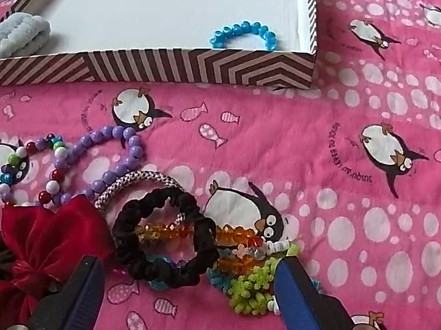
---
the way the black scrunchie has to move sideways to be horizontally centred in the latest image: right.
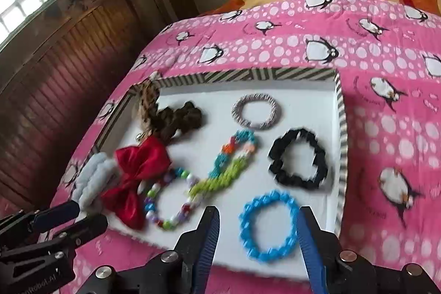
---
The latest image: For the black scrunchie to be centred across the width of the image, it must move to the left.
